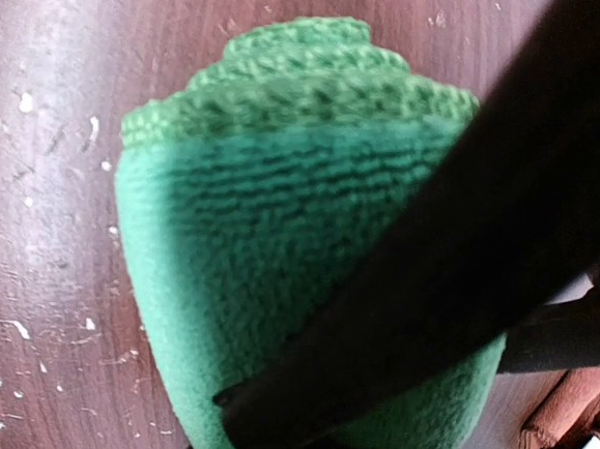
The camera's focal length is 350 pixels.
depth of the spot at [47, 170]: 6.4 centimetres
sensor-to-spot at [151, 36] distance: 6.4 centimetres
the spot at [67, 447] distance from viewpoint: 8.2 centimetres
